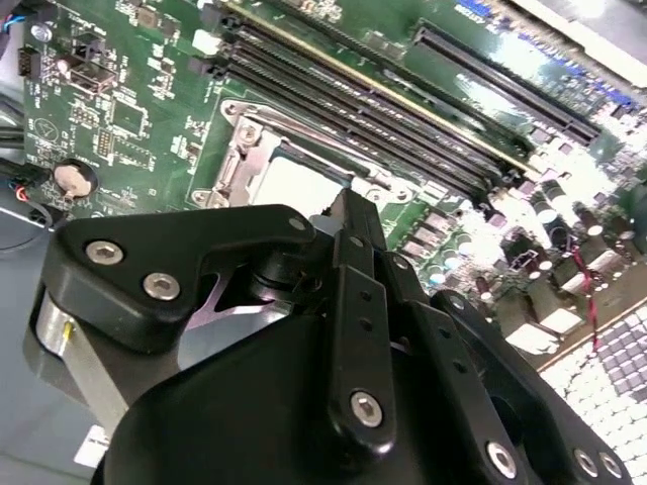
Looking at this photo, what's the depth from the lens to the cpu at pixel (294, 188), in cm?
about 20.4 cm
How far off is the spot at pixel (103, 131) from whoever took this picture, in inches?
about 8.1 in
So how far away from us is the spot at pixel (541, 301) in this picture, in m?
about 0.220 m
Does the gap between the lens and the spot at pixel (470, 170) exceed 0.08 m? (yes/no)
yes
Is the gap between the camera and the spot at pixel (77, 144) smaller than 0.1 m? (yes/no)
no
